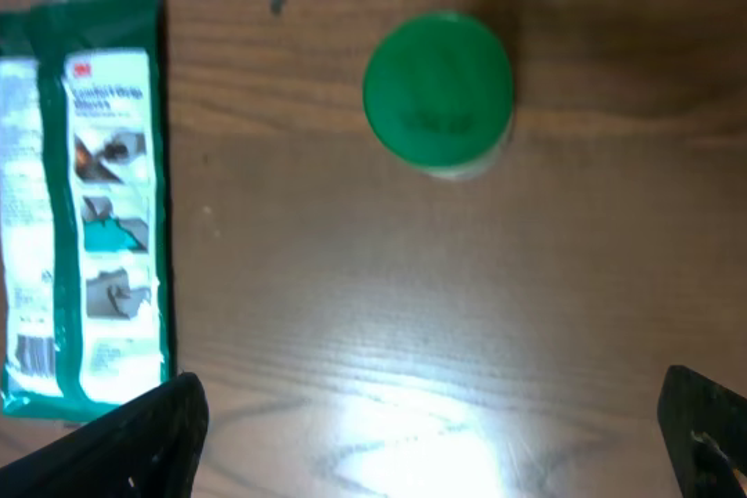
For alignment with the green lid, how should the TCP move sideways and vertically in the tool frame? Roughly is fine.
Answer:
right by 5 millimeters; up by 51 millimeters
For alignment with the green packet located at [79, 151], how should the TCP move sideways and vertically in the tool frame? Roughly is fine.
Answer:
left by 237 millimeters; up by 5 millimeters
Determine if the end effector, advanced 55 millimeters along its pointing direction, would still be short of the green lid. Yes or no?
Answer:
yes
Please report the left/right offset of the barcode located at [36, 358] from the gripper. Roughly is fine.
Answer:
left by 282 millimeters
Give the depth of the barcode located at [36, 358] relative to the camera. Roughly is fine.
Answer:
approx. 322 millimeters
Find the depth of the green packet located at [79, 151]. Roughly is fine.
Answer:
approx. 303 millimeters
